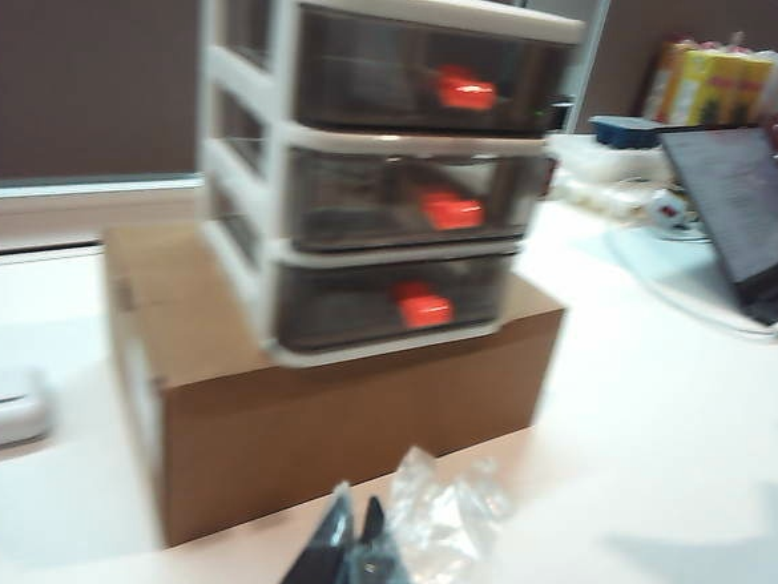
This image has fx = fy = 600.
Say how far the tool tip is from the drawer @ column 370, row 72. Give it in cm. Just the number.

18.3

